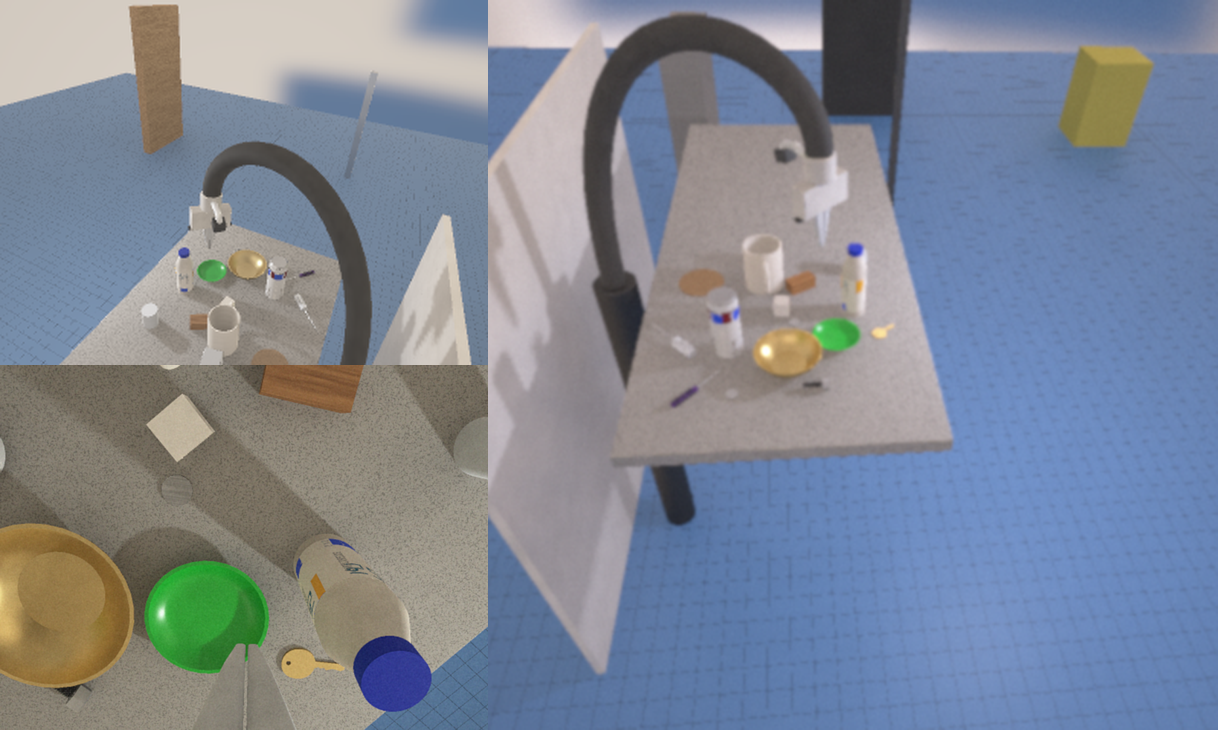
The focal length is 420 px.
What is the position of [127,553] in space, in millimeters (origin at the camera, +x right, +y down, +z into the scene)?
(-89, 5, 323)

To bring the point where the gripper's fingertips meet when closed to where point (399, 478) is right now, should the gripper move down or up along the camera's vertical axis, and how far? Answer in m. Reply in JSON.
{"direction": "up", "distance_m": 0.088}

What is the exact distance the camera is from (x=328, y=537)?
31.1cm

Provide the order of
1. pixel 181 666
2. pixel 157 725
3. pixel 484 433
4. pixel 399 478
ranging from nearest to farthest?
pixel 484 433
pixel 399 478
pixel 181 666
pixel 157 725

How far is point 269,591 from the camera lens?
334 millimetres

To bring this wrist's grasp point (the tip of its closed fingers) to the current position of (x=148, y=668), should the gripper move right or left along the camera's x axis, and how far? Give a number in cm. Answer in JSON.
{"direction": "left", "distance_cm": 8.1}

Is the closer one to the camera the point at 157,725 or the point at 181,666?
the point at 181,666

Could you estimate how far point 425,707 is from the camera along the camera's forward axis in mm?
1384

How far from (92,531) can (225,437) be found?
4.77 inches

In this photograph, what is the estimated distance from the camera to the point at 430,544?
1.064ft

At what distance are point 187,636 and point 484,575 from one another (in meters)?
0.239

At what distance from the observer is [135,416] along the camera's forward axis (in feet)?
0.964

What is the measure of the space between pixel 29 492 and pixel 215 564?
0.145 m

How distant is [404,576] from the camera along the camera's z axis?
332 mm

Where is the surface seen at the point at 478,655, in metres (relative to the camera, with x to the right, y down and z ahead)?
(0.736, 0.342, 1.332)

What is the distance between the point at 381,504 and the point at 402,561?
1.94 inches

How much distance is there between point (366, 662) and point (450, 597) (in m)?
0.194

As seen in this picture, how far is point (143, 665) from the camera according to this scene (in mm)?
351

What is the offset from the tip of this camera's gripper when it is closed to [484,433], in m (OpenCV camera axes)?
(0.153, -0.111, 0.119)

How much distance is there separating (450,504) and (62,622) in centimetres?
31.2

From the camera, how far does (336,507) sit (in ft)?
1.033

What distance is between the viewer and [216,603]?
332 mm

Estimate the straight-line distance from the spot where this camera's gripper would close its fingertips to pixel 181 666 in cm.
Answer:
19.7

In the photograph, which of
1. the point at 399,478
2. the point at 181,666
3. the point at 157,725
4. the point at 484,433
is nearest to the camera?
the point at 484,433

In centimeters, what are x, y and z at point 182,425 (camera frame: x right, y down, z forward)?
(-3.9, -7.7, 26.7)
